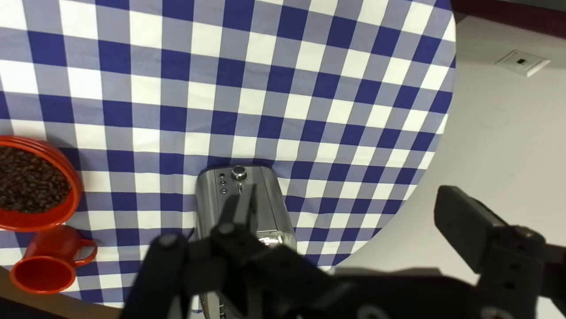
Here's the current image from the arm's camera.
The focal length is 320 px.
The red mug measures nine centimetres across.
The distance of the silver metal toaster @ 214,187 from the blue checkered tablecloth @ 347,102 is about twenty-seven centimetres.
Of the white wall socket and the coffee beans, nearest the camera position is the coffee beans.
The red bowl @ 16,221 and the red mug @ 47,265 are eleven centimetres apart.
